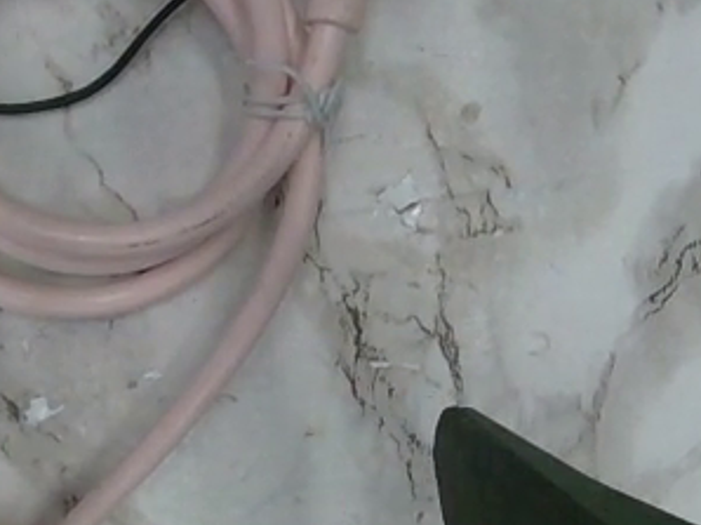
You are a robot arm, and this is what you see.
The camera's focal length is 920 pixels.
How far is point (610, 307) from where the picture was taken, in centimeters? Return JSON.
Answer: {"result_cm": 22.7}
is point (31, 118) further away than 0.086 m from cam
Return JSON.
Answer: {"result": true}
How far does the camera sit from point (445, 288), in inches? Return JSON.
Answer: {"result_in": 8.6}
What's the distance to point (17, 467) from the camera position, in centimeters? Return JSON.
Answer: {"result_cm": 20.8}
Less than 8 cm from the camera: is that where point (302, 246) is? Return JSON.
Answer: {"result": false}
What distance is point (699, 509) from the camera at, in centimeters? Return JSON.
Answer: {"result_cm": 24.4}
